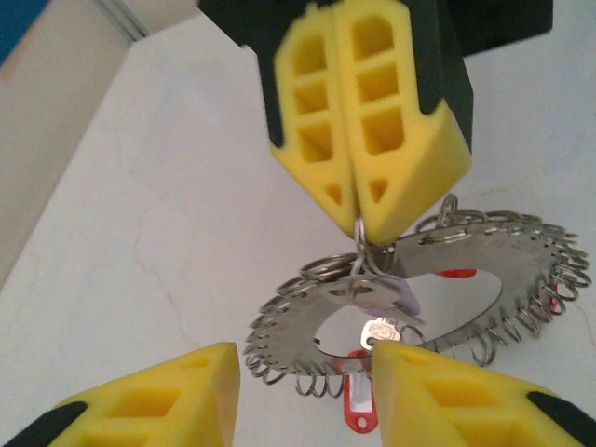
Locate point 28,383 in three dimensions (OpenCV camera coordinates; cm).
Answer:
(-27.9, 16.6, 37.4)

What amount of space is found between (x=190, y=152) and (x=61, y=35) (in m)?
0.405

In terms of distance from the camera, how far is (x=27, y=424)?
1.141 feet

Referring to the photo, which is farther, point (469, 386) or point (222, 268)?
point (222, 268)

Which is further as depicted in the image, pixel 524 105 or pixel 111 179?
pixel 111 179

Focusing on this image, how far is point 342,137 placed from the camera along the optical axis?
9.7cm

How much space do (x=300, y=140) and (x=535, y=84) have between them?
278 mm

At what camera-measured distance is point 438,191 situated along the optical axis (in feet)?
0.338

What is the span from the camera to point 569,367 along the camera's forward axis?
196 millimetres

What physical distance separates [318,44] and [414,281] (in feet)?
0.635

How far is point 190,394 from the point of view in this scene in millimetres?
66

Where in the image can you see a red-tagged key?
(357, 410)

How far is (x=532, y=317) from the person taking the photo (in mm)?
204

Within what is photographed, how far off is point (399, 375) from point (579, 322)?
19.3 cm

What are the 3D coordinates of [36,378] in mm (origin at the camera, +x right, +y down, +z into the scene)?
(-269, 160, 372)

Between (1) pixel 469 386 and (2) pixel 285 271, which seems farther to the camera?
(2) pixel 285 271

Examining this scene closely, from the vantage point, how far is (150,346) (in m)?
0.328

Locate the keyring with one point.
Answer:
[466,249]

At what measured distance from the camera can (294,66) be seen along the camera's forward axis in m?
0.103
